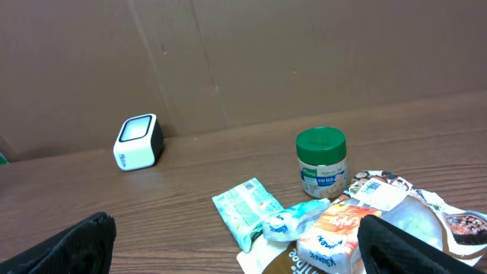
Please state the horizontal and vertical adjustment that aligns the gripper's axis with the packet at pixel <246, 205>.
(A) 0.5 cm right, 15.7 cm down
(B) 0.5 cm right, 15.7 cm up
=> A
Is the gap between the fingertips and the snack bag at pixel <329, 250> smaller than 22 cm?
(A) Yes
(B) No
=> A
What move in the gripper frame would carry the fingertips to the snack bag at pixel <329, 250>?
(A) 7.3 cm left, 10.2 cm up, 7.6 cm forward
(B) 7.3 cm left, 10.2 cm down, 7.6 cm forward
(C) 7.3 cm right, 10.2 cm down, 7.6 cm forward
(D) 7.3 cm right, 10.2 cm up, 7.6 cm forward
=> C
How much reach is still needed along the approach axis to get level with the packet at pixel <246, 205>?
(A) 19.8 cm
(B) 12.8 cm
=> A
